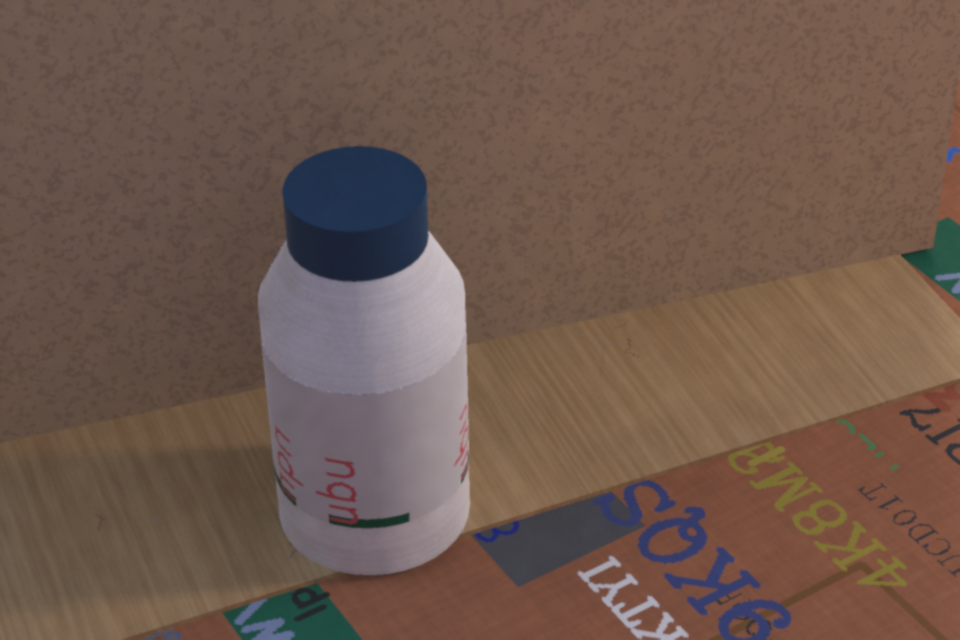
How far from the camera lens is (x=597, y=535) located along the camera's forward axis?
19.82 inches

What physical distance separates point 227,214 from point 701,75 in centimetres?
11.8

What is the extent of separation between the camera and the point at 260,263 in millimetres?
518

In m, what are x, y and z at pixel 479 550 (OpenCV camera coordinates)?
(0.000, 0.053, 0.500)

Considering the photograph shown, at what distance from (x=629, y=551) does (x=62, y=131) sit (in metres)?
0.159

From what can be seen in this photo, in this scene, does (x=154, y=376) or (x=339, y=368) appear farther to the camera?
(x=154, y=376)

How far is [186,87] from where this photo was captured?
48.2 centimetres

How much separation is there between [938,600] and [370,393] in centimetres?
13.7

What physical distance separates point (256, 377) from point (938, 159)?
185 millimetres

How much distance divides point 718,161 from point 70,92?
0.164 m

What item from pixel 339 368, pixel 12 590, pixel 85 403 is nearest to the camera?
pixel 339 368

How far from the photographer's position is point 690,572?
19.44 inches

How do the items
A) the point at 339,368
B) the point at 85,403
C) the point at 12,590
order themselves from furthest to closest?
the point at 85,403, the point at 12,590, the point at 339,368

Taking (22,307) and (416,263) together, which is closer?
(416,263)

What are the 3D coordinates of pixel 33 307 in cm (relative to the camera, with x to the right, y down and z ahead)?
(-10.4, -0.3, 50.6)

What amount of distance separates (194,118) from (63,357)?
7.1cm

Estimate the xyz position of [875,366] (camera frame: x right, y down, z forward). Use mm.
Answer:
(99, 12, 546)

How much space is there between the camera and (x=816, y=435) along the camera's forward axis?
20.80 inches

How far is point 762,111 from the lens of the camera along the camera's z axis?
536mm

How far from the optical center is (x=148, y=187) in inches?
19.50

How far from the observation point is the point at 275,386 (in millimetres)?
470

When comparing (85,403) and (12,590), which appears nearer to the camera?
(12,590)

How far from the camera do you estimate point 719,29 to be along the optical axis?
20.32 inches
